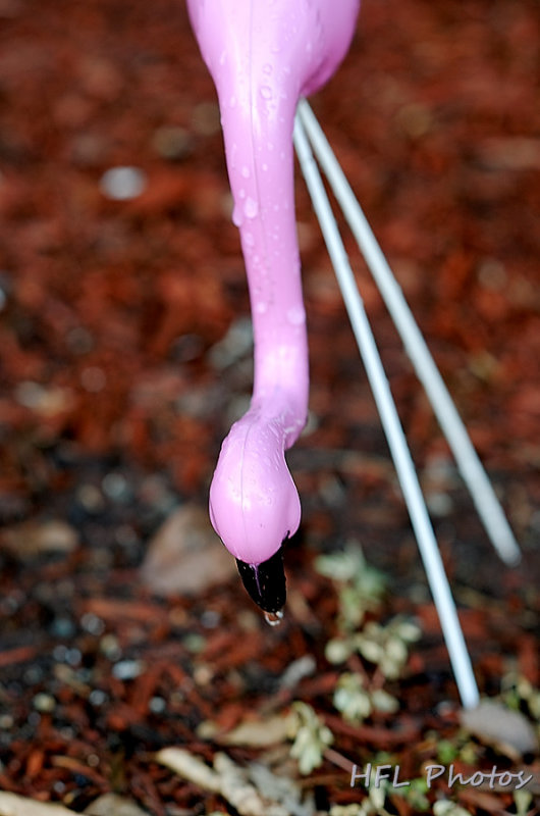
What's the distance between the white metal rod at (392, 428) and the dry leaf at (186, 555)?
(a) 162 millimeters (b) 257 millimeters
b
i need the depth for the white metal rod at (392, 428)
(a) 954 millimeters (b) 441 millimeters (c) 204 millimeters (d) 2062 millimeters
a
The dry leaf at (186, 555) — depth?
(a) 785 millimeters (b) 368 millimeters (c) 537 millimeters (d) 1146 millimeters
d
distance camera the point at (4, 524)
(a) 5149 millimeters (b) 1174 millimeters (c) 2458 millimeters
b
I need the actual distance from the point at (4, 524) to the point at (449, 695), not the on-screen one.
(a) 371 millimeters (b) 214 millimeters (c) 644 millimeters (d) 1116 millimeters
a
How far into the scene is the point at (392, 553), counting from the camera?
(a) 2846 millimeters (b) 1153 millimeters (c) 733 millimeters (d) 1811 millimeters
b
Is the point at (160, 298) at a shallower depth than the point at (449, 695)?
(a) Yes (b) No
b
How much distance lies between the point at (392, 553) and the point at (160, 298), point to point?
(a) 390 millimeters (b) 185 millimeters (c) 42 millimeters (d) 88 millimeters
a
